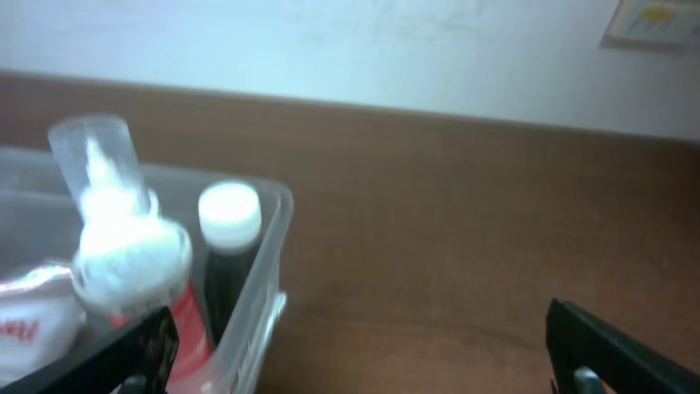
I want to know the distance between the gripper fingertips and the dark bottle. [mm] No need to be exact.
103 mm.
